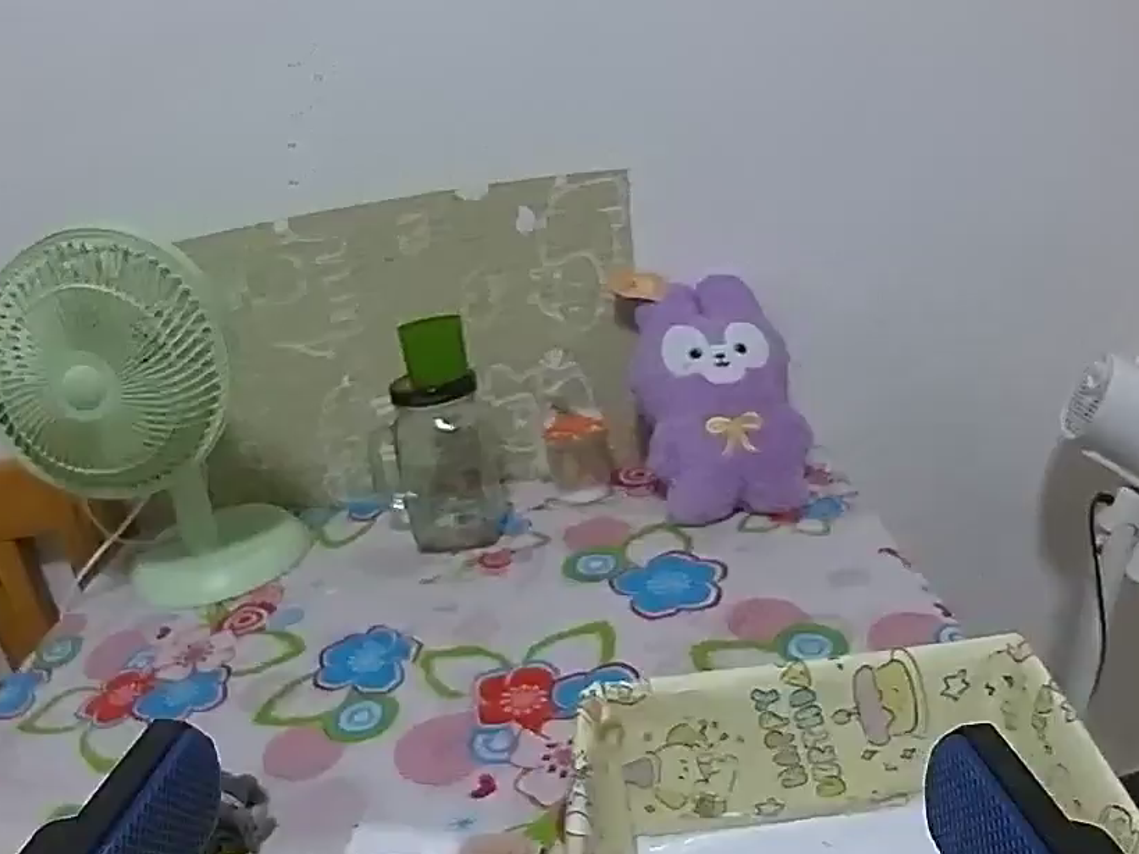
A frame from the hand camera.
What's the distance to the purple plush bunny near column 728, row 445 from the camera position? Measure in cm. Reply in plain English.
The range from the camera to the purple plush bunny near column 728, row 445 is 67.1 cm.
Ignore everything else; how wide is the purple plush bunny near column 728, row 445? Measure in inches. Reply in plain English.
The breadth of the purple plush bunny near column 728, row 445 is about 4.8 in.
